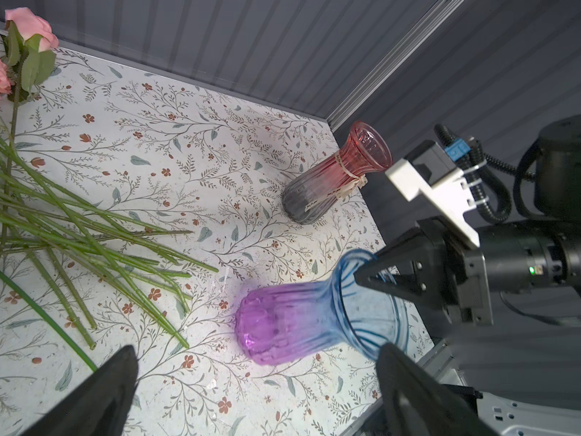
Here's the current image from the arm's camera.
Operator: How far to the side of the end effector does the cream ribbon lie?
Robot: Looks like 16.3 cm to the right.
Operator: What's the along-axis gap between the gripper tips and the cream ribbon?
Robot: 37.0 cm.
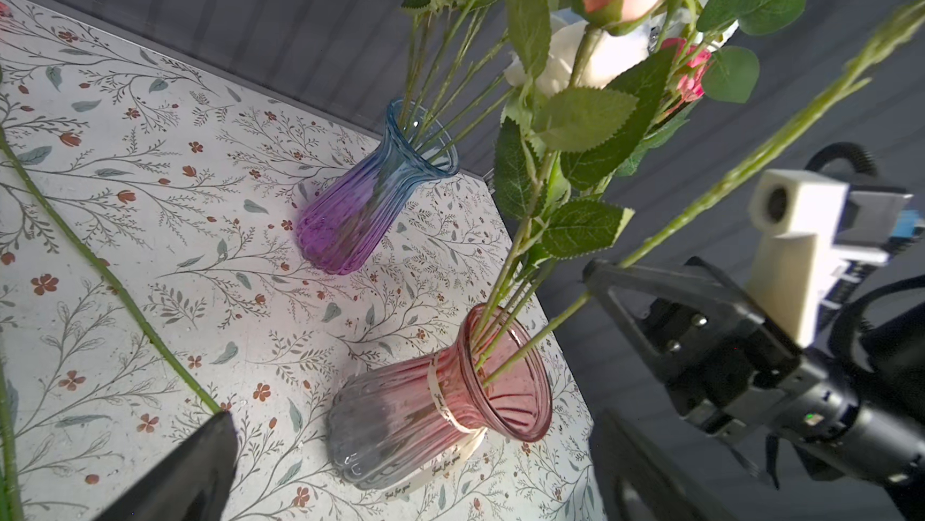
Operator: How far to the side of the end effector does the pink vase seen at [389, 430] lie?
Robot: Looks like 1.9 cm to the left.
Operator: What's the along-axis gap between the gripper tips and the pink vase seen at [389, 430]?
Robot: 14.8 cm.
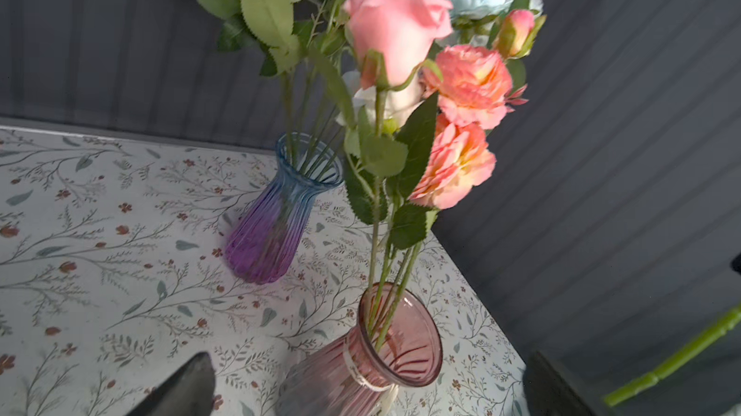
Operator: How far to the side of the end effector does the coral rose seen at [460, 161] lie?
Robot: Looks like 7.3 cm to the right.
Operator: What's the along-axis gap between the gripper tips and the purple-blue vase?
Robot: 30.7 cm.
